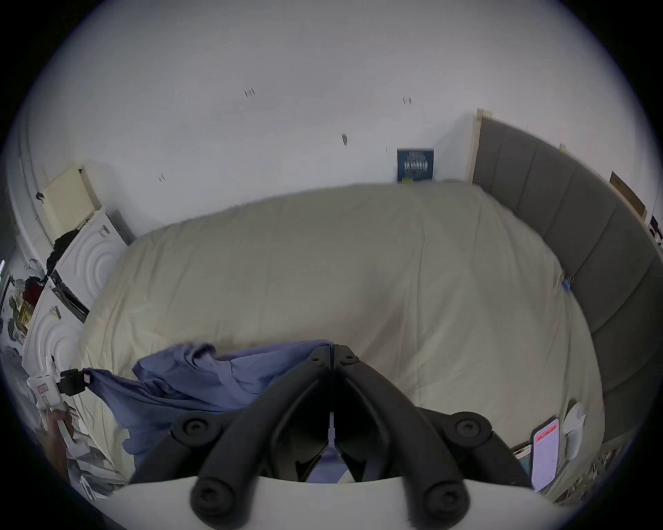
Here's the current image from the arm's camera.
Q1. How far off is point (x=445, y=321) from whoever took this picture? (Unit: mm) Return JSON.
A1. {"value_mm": 319}

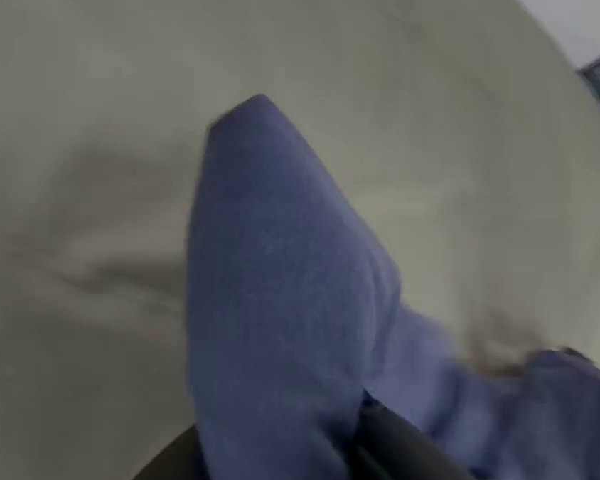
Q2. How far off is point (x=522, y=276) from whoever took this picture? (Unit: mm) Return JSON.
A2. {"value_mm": 347}

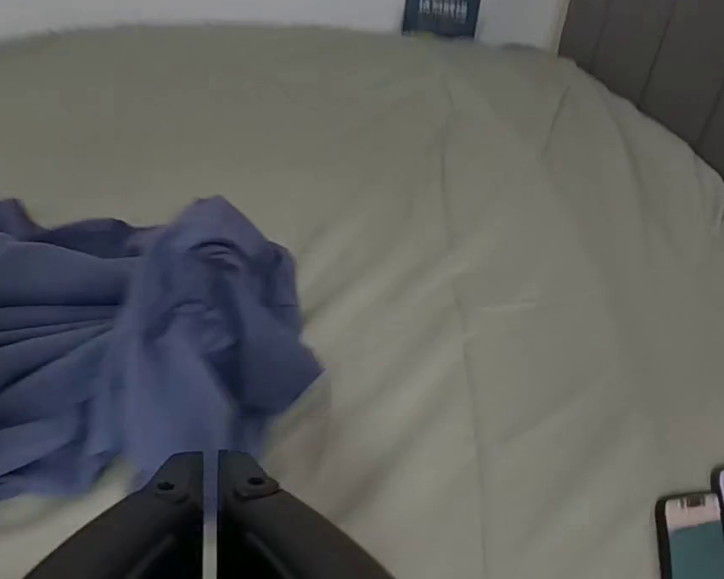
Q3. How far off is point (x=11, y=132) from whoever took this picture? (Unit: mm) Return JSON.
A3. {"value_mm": 446}

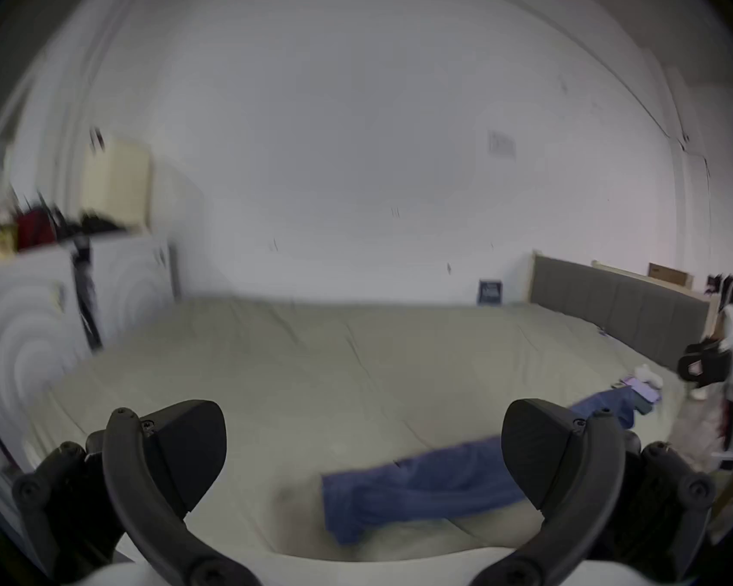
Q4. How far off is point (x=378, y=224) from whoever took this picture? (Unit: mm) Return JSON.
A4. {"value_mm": 968}

